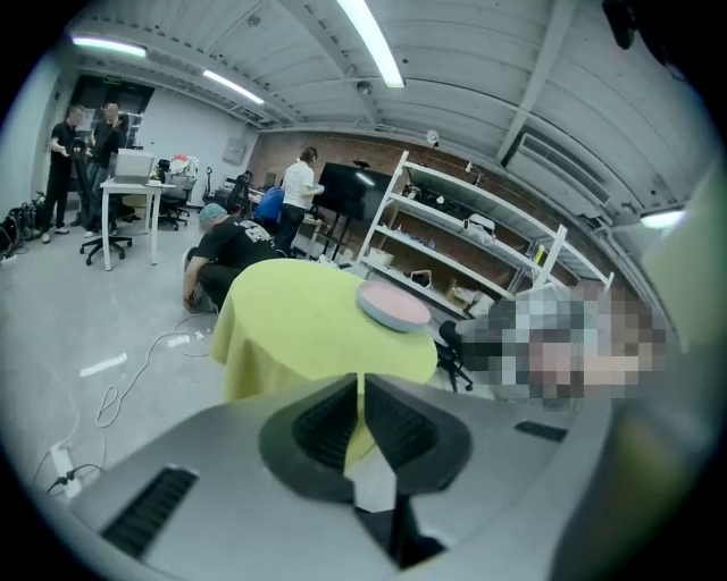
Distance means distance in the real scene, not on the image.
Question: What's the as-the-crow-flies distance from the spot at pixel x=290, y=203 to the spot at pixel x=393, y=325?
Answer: 6.6 ft

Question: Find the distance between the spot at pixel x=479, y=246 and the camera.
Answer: 6.7 ft

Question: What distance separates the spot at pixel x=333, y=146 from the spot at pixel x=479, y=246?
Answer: 10.2 ft

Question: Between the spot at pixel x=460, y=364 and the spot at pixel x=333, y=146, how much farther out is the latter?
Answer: 4.2 ft

